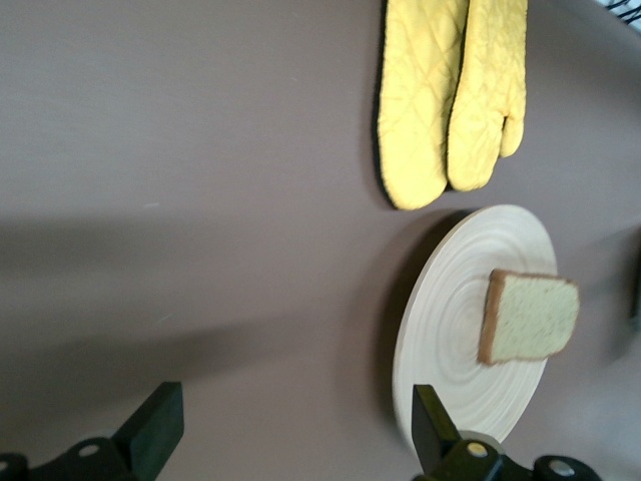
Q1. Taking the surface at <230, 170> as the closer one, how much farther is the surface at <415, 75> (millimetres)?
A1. approx. 63 mm

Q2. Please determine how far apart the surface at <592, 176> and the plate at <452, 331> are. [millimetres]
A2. approx. 406 mm

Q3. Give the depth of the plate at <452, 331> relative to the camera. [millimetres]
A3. approx. 425 mm

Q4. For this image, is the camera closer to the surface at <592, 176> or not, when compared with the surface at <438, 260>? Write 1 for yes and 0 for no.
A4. 0

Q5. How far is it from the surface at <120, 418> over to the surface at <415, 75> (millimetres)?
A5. approx. 350 mm

